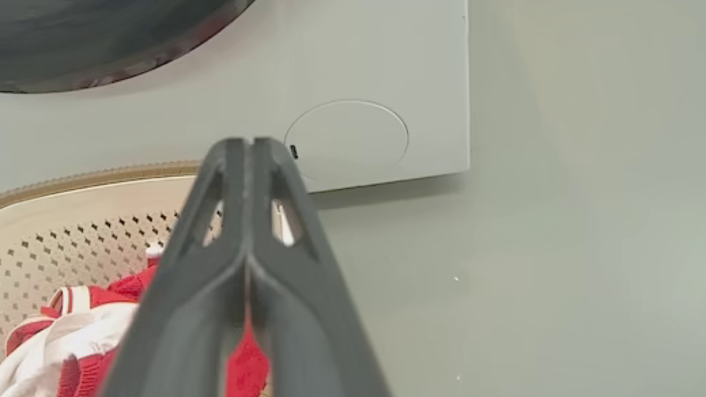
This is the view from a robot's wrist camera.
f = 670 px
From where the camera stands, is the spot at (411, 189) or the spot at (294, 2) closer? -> the spot at (294, 2)
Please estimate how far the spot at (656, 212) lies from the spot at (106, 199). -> 46.9 cm
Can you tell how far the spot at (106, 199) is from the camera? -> 54.5 cm
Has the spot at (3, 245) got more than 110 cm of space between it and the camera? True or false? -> false
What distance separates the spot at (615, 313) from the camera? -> 55.4 cm
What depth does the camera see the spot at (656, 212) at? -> 61.4 cm
